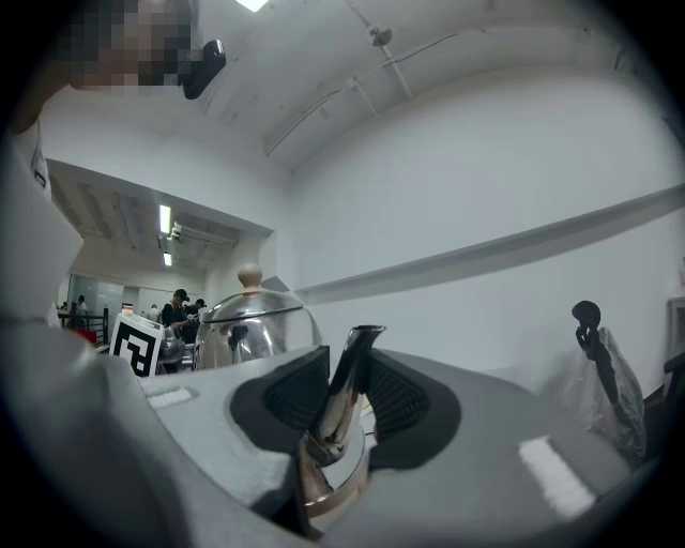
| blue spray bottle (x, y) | Not found |
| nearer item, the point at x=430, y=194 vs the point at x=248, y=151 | The point at x=430, y=194 |
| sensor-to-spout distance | 0.100 m |
